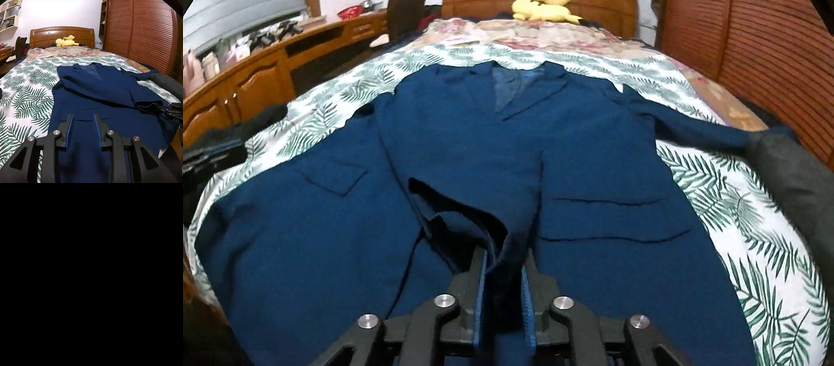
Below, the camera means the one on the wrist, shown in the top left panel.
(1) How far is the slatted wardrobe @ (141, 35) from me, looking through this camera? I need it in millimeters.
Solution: 837 millimeters.
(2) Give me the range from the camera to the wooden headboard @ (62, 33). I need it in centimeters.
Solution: 146 centimeters.
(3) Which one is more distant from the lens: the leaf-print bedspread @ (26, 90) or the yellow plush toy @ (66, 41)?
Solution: The yellow plush toy.
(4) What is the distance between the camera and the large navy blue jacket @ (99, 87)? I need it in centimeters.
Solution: 33 centimeters.
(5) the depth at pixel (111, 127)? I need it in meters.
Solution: 0.20 meters.
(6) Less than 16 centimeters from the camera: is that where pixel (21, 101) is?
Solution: No.
